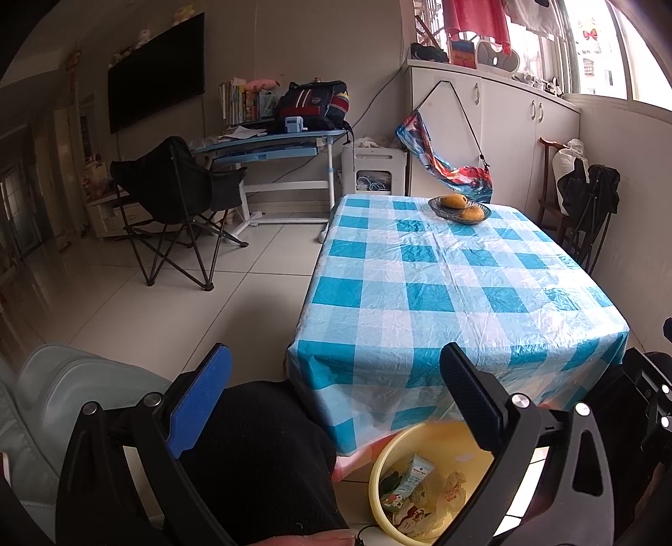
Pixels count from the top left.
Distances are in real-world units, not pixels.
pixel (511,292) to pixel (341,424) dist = 28cm
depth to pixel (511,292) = 29cm
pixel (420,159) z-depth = 120cm
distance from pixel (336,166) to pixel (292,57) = 81cm
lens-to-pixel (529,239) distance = 43cm
